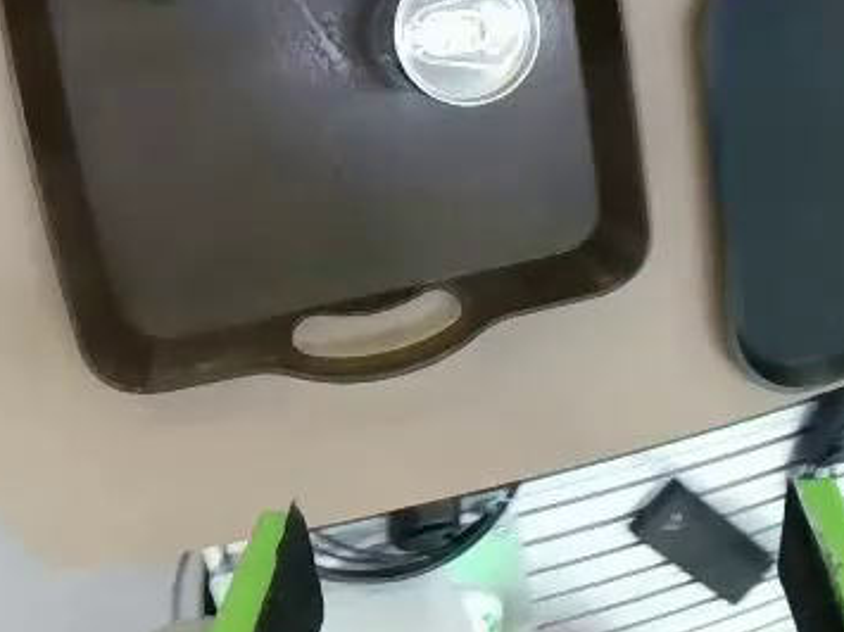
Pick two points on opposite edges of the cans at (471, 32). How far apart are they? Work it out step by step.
Actual span ≈ 5.2 cm
Edges: (393, 32), (540, 32)
Span in pixels = 540 - 393 = 147 px
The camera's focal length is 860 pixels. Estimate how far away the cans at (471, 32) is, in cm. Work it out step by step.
Distance from the camera = focal length * actual span / span in pixels = 860 * 5.2 / 147 = 30.4 cm
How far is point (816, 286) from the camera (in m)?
0.493
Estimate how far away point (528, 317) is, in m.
0.454
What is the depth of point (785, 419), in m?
0.700
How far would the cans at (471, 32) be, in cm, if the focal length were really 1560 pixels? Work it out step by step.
Distance from the camera = focal length * actual span / span in pixels = 1560 * 5.2 / 147 = 55.2 cm
